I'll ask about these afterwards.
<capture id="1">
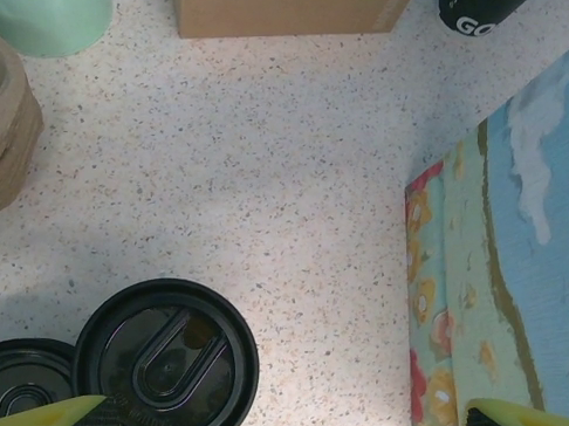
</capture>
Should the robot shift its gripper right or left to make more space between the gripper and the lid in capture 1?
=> right
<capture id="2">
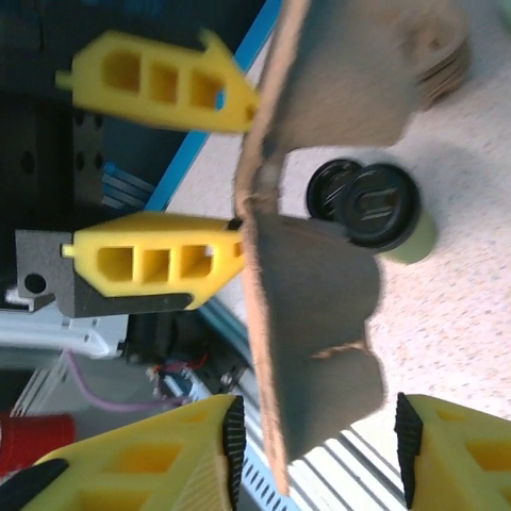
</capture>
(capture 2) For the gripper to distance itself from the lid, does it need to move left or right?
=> left
